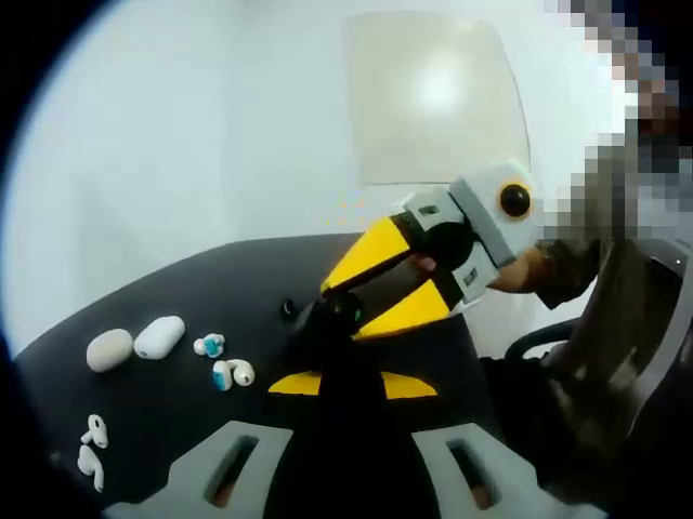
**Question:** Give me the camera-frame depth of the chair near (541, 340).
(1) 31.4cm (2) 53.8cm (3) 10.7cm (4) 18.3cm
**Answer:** (1) 31.4cm

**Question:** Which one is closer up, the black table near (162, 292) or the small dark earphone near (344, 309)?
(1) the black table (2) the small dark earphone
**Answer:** (2) the small dark earphone

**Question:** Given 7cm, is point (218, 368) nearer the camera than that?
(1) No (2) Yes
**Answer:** (1) No

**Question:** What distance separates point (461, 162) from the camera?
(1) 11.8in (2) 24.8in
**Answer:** (2) 24.8in

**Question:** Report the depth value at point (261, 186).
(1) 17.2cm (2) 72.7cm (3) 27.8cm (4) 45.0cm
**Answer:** (2) 72.7cm

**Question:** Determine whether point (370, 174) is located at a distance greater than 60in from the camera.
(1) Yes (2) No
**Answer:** (2) No

